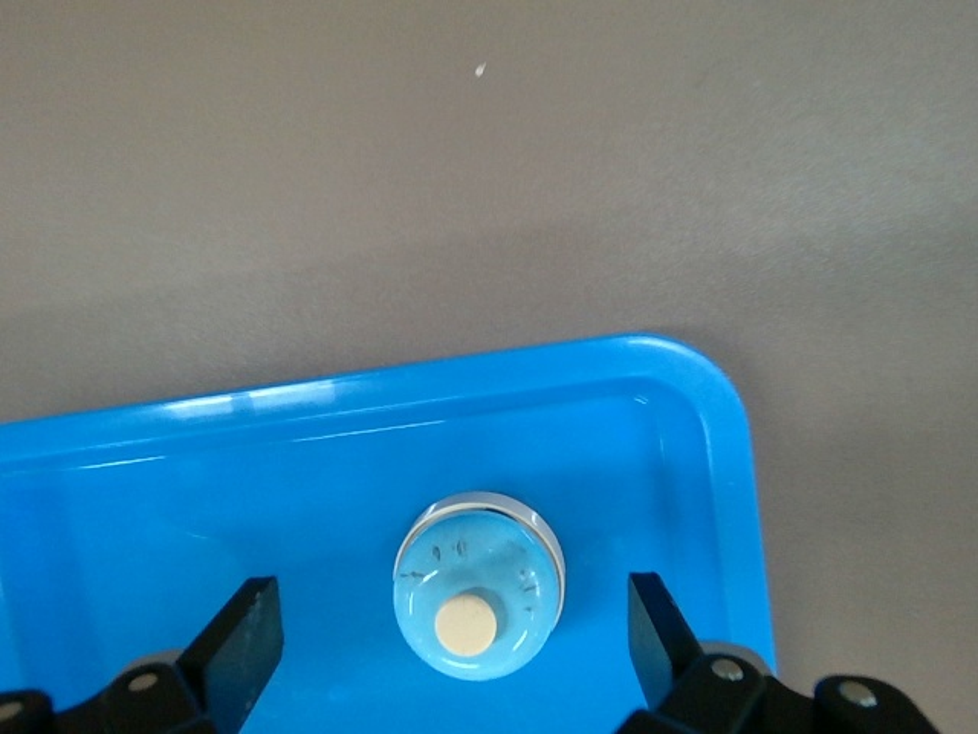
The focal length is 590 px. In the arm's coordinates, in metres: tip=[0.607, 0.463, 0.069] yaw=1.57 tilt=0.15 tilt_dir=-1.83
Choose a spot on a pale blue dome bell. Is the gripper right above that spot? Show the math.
Pale blue dome bell: pixel (480, 558)
Where the gripper would land: (473, 540)
Offset right in the picture ≈ 0.003 m
Offset up in the picture ≈ -0.005 m
Picture right, in the arm's axes = (cos(yaw), sin(yaw)) = (cos(1.57), sin(1.57)) = (0.001, 1.000)
Picture up, in the arm's axes = (-sin(yaw), cos(yaw)) = (-1.000, 0.001)
Move = offset right * picture right + offset up * picture up = 0.003 * (0.001, 1.000) + (-0.005) * (-1.000, 0.001) = (0.005, 0.003) m
Goal = tip + move = (0.607, 0.463) + (0.005, 0.003) = (0.612, 0.466) m
Distance to move = sqrt(0.005^2 + 0.003^2) = 0.006 m
Lined up (within 0.02 m)? 0.006 < 0.02, so yes
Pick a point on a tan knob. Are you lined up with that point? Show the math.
Tan knob: pixel (466, 618)
Where the gripper would land: (473, 540)
Offset right in the picture ≈ -0.001 m
Offset up in the picture ≈ -0.021 m
Picture right, in the arm's axes = (cos(yaw), sin(yaw)) = (cos(1.57), sin(1.57)) = (0.001, 1.000)
Picture up, in the arm's axes = (-sin(yaw), cos(yaw)) = (-1.000, 0.001)
Move = offset right * picture right + offset up * picture up = -0.001 * (0.001, 1.000) + (-0.021) * (-1.000, 0.001) = (0.021, -0.001) m
Goal = tip + move = (0.607, 0.463) + (0.021, -0.001) = (0.628, 0.462) m
Distance to move = sqrt(0.021^2 + (-0.001)^2) = 0.021 m
Lined up (within 0.02 m)? 0.021 >= 0.02, so no
